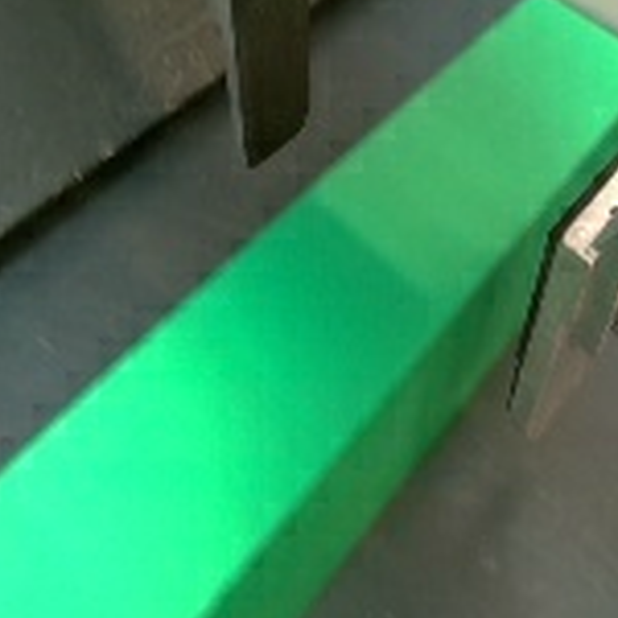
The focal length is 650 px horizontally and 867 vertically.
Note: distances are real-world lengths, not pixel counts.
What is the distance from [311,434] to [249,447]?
0.010m

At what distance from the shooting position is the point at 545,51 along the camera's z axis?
0.530 ft

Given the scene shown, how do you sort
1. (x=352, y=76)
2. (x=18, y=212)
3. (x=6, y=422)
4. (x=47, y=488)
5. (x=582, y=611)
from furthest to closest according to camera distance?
(x=352, y=76)
(x=18, y=212)
(x=6, y=422)
(x=582, y=611)
(x=47, y=488)

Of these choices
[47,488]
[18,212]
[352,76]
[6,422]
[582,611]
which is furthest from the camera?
[352,76]

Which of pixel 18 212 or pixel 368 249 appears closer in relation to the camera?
pixel 368 249

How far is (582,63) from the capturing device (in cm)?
16.0

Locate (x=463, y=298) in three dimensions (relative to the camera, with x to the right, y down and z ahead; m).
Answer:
(0.030, -0.001, 0.122)

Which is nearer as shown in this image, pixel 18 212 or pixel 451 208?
pixel 451 208

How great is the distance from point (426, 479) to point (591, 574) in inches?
1.51

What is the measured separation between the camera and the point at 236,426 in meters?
0.108

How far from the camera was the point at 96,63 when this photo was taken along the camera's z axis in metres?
0.183

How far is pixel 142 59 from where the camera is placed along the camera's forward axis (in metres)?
0.190

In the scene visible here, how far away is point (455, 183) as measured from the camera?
0.138 m

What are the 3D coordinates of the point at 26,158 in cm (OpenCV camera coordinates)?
(-7.2, -2.9, 17.3)

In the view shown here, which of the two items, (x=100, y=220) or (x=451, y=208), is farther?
(x=100, y=220)

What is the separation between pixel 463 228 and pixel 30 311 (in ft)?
0.359

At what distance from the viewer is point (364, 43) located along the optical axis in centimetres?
22.7

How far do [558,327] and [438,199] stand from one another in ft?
0.104

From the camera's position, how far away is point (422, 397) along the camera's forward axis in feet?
0.414

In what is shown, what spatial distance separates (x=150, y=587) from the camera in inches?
3.71

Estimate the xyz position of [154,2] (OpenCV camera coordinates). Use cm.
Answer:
(-4.4, -6.5, 19.2)

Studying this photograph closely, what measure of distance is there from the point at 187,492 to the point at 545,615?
0.253 ft
